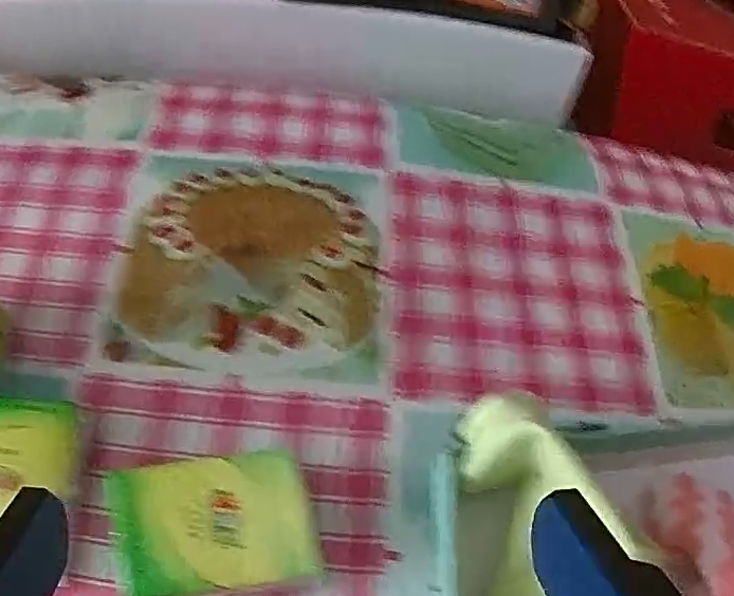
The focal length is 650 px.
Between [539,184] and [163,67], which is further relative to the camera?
[163,67]

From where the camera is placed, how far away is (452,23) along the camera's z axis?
1.201 feet

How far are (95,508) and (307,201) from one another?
0.168 m

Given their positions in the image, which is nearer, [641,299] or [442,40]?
[641,299]

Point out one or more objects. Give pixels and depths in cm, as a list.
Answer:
- tissue pack (212, 526): 19.1 cm

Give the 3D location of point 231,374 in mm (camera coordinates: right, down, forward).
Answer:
(-53, 30, 249)

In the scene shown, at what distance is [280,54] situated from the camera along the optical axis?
1.236 feet

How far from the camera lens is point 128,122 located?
12.46 inches

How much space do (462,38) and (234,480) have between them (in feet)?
0.963

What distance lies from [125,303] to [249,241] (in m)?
0.062

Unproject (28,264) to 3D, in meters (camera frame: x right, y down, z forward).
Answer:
(-0.151, -0.016, 0.263)

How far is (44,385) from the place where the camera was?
23.4cm

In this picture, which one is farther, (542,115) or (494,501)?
(542,115)

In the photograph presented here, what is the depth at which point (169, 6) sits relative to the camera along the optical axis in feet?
1.156

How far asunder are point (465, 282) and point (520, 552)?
128 millimetres

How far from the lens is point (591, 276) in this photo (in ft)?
1.003

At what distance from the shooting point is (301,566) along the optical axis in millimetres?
189

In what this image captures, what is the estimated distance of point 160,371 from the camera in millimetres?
245
